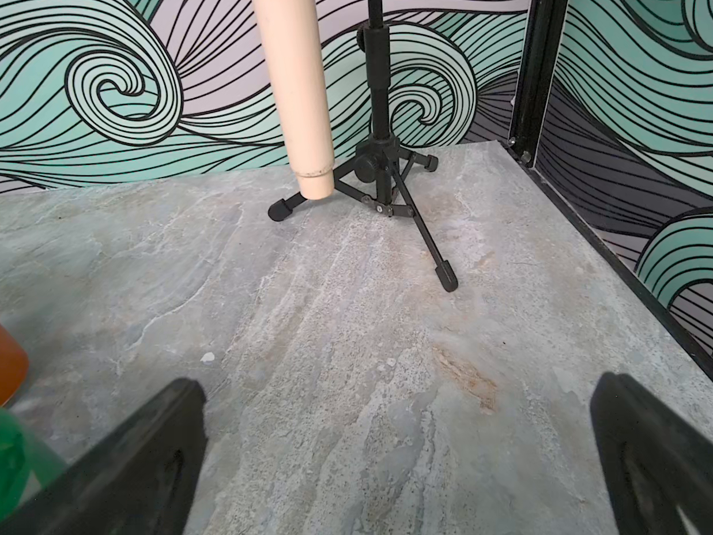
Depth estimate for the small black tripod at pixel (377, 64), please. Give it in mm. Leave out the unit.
290
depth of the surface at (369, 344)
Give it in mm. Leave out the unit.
292
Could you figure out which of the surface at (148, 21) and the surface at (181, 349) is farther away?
surface at (148, 21)
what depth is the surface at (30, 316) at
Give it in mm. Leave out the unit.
341
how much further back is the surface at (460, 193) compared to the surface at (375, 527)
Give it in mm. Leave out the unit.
240
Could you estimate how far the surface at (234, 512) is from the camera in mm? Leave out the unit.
213
